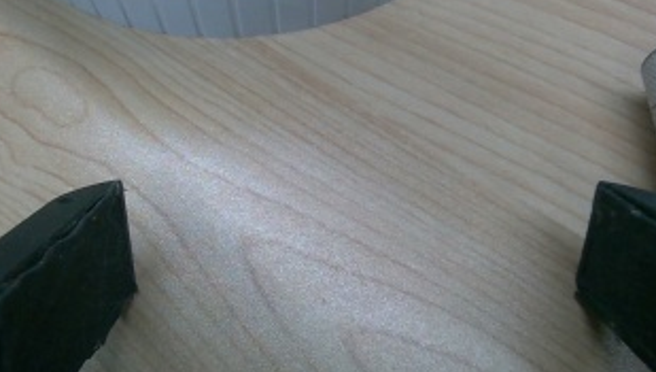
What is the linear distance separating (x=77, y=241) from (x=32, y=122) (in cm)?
6.3

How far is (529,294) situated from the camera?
0.316ft

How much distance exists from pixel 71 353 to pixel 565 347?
0.287ft

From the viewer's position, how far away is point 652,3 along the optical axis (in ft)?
0.433

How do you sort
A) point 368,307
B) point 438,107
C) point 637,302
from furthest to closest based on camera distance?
point 438,107
point 368,307
point 637,302

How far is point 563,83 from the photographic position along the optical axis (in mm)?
119

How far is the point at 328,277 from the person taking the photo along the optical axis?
0.097 metres

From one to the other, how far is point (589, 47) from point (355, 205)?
0.260 feet

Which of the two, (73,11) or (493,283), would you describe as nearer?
(493,283)

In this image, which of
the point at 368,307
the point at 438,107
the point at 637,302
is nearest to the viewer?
the point at 637,302

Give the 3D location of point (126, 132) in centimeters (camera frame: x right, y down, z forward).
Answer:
(-4.9, -1.3, 11.0)

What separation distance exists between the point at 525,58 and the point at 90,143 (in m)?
0.113

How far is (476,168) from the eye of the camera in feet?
0.354

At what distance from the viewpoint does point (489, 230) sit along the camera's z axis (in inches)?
4.01

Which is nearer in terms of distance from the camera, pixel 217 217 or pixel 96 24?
pixel 217 217

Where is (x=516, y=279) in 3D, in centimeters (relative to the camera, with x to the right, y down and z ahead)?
(3.9, 1.9, 9.7)

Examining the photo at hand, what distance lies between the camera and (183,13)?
116mm

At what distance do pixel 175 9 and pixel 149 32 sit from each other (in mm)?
13

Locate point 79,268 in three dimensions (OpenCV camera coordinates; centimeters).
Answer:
(-3.6, 1.2, 6.7)

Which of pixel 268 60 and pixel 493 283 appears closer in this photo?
pixel 493 283

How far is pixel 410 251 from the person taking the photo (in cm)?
9.9

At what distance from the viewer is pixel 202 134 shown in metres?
0.110

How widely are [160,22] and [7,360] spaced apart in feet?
0.305
